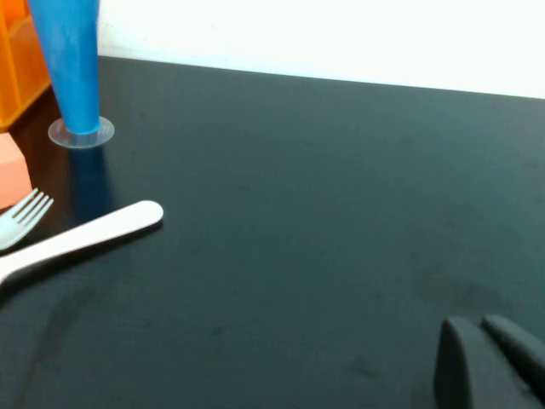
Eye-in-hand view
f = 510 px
How far away from the viewer does the point at <234, 250> sit?
Roughly 337 millimeters.
What distance is there between the point at <33, 236> and the point at <399, 340>?
Roughly 234 millimeters.
In terms of distance from the camera, does the point at <129, 26> exceed the point at <58, 49>? Write 1 for yes and 0 for no.
1
Would you say the point at <399, 340> is behind the point at <278, 212>, depth-wise, from the camera's view? Write 1 for yes and 0 for no.
0
Tell me the distance from the viewpoint to the point at <33, 236>.
Roughly 326 millimeters.
Camera distance of the point at <216, 220>?
Roughly 355 millimeters.
